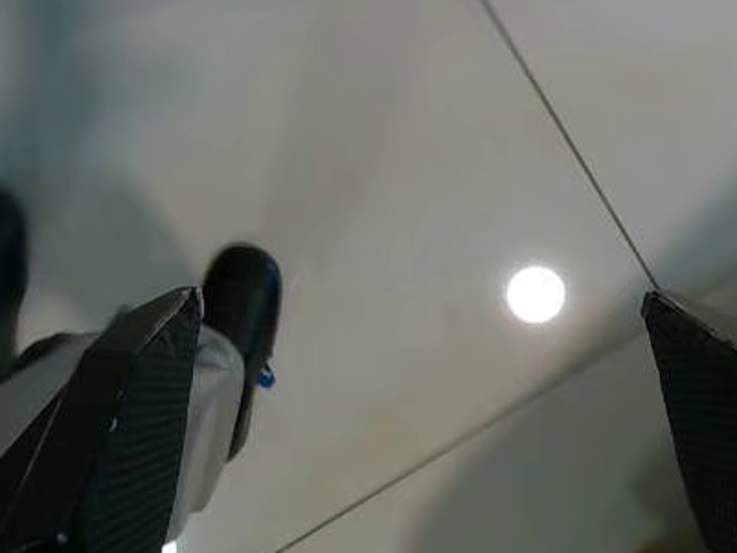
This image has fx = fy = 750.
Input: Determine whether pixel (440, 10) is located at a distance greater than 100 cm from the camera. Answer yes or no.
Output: No
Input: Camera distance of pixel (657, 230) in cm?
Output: 64.5 cm
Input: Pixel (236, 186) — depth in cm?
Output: 63.4 cm
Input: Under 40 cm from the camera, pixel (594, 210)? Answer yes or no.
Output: No
